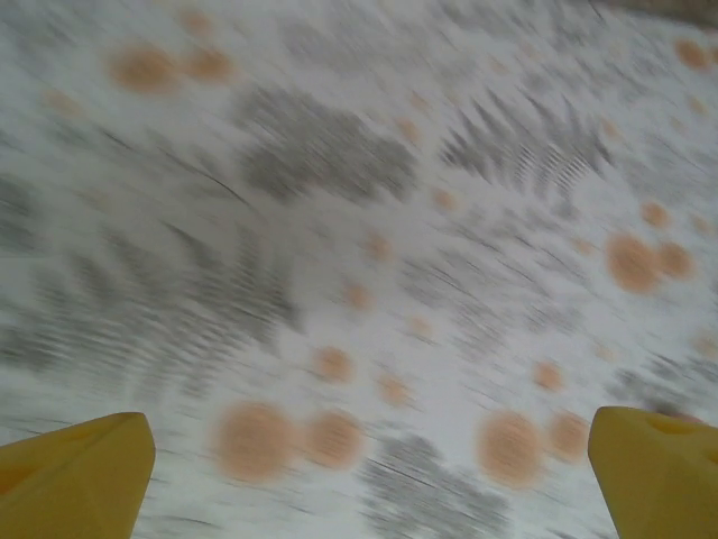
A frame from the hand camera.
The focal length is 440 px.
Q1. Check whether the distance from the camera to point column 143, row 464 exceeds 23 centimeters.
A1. no

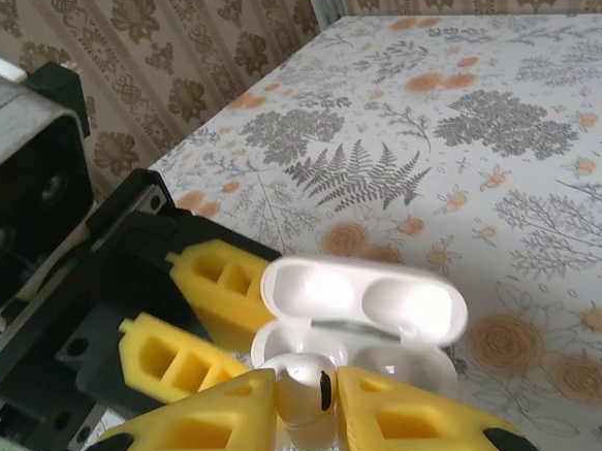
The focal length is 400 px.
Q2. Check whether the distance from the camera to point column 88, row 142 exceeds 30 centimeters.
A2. yes

